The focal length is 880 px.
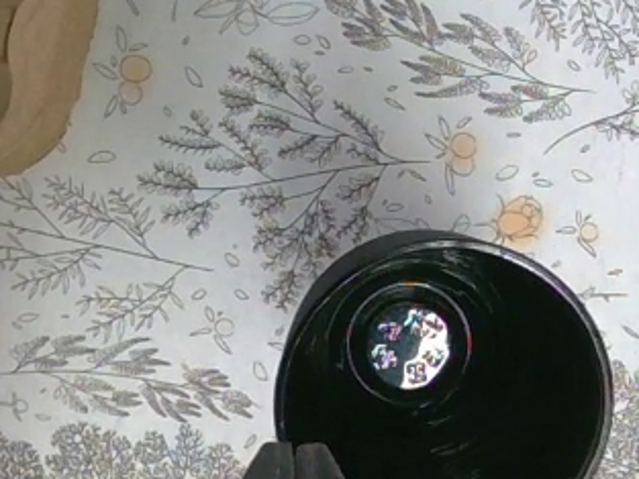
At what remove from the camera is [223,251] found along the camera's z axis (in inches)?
14.74

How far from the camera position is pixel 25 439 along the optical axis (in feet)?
1.25

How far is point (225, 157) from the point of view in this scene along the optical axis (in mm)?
372

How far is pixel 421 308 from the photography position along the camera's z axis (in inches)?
12.11

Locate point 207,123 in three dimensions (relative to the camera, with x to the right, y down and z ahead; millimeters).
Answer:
(-47, -47, 372)

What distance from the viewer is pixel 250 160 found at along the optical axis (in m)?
0.37

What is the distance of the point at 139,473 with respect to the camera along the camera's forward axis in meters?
0.38

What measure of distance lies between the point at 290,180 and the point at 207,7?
0.08 m

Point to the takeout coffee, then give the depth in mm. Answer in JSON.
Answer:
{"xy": [444, 392], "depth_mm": 306}

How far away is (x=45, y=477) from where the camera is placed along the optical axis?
38.1cm

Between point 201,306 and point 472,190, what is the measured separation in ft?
0.41

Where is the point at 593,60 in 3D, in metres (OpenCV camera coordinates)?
(0.111, -0.072, 0.367)

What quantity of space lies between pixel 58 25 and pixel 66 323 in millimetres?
136

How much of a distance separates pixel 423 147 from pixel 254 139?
0.230 feet

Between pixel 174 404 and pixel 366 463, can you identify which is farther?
pixel 174 404

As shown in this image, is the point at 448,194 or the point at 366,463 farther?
the point at 448,194

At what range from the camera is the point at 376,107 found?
0.37 metres
